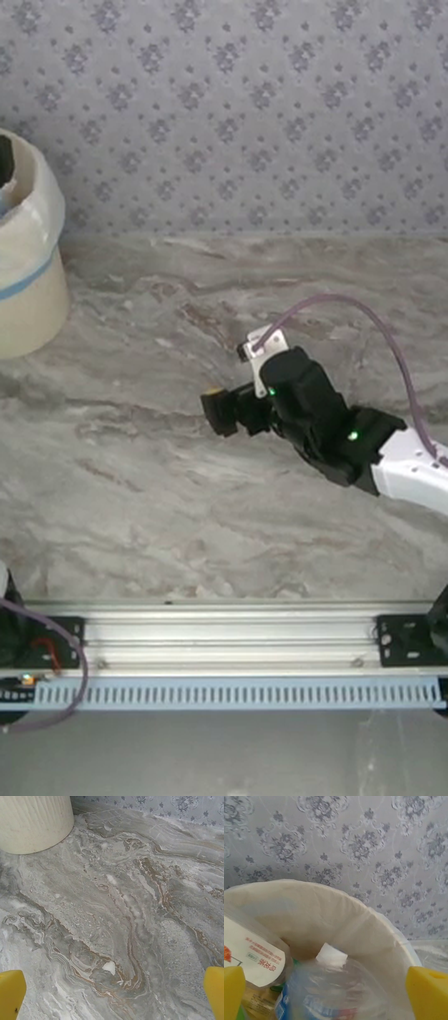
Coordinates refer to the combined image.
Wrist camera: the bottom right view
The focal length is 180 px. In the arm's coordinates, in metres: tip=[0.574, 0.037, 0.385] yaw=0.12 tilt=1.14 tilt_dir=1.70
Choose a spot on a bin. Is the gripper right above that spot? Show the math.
Bin: at (366, 919)
Where the gripper would land: (327, 1014)
Gap right in the image ≈ 0.043 m
Gap up in the image ≈ 0.082 m
Image right, in the arm's axes = (cos(yaw), sin(yaw)) = (cos(0.12), sin(0.12)) = (0.993, 0.120)
Image up, in the arm's axes = (-sin(yaw), cos(yaw)) = (-0.120, 0.993)
Move = gap right * image right + gap up * image up = 0.043 * (0.993, 0.120) + 0.082 * (-0.120, 0.993) = (0.033, 0.087) m
Target = tip + move = (0.574, 0.037) + (0.033, 0.087) = (0.607, 0.124) m
Distance to move = sqrt(0.033^2 + 0.087^2) = 0.093 m
Lined up (within 0.02 m)? 0.093 >= 0.02, so no
